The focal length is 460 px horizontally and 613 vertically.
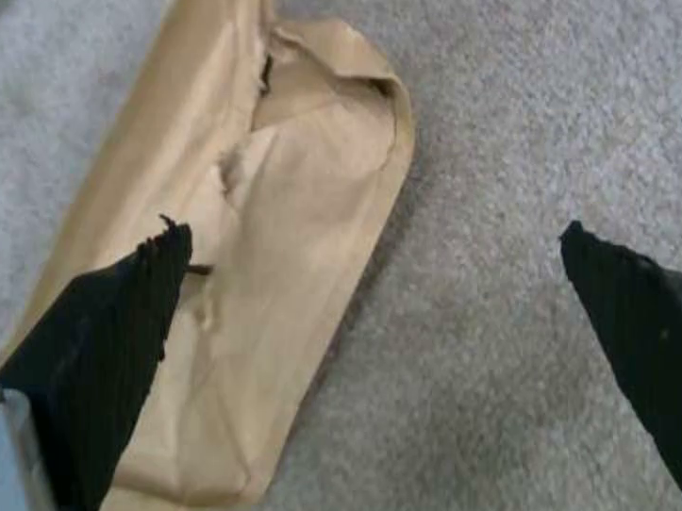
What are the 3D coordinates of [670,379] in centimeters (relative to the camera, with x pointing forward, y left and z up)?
(8.6, -6.2, -1.8)

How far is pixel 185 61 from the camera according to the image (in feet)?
0.475

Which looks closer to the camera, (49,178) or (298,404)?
(298,404)

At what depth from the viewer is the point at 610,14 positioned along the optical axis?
0.177 meters

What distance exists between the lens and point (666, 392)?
8.7cm

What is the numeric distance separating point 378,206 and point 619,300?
0.077 metres

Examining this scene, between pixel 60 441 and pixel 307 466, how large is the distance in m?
0.114

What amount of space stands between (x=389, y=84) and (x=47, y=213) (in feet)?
0.625

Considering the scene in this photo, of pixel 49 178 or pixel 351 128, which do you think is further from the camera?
pixel 49 178

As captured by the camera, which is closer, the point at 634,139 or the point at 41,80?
the point at 634,139

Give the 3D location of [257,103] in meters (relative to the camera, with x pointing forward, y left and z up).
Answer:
(0.146, 0.027, 0.037)

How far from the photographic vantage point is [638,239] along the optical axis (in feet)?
0.517

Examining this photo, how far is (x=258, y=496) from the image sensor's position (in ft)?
0.551

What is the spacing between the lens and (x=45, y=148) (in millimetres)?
246

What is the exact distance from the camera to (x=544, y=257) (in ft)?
0.541

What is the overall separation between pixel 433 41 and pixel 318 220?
8.7 centimetres

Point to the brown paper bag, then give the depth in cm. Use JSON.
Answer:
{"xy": [246, 279], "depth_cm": 15.4}

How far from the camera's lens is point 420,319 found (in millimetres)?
173
